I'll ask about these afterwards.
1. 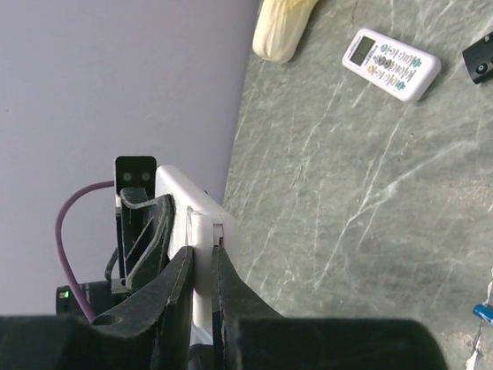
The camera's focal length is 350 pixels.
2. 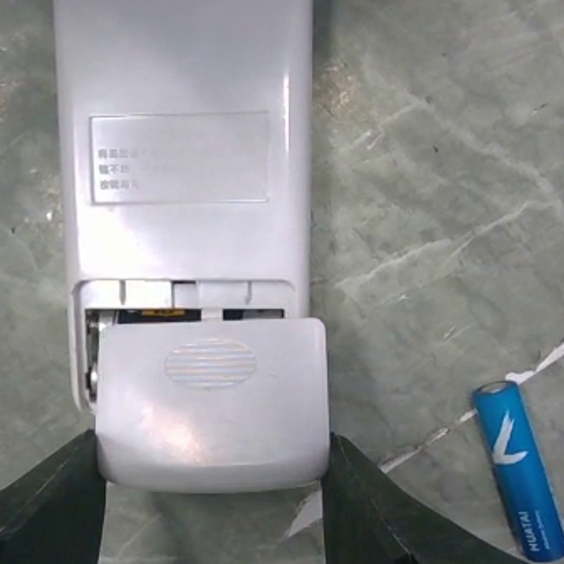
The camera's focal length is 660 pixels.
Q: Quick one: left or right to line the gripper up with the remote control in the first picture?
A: right
